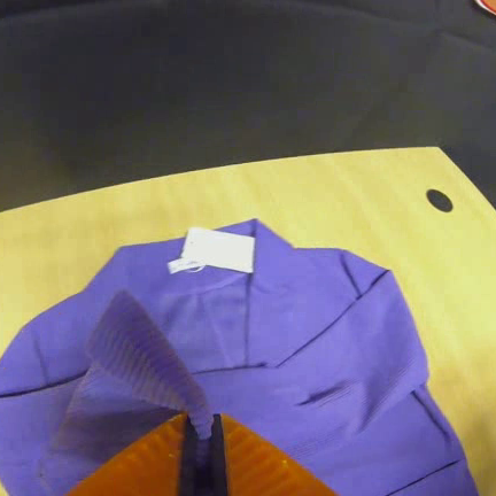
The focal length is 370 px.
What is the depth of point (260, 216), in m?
0.50
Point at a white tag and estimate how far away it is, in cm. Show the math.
Pixel: (223, 250)
Edge pixels: (185, 242), (253, 255)
Span in pixels = sqrt((253 - 185)**2 + (255 - 242)**2) = 69 px
True span ~ 8.6 cm
Distance from the camera = focal length * true span / span in pixels = 370 * 8.6 / 69 = 46.1 cm
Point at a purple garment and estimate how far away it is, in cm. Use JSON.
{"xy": [279, 348], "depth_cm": 37.6}
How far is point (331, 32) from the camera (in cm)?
29.6
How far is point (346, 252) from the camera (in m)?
0.45
